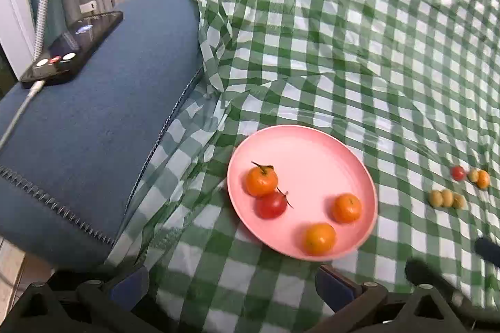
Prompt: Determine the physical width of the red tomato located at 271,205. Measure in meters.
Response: 0.040m.

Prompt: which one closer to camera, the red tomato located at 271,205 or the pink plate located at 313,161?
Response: The red tomato.

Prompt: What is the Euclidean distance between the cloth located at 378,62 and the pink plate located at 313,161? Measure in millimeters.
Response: 352mm.

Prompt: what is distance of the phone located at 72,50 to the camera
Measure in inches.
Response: 7.8in.

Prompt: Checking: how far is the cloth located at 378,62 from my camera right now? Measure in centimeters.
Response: 44.1cm.

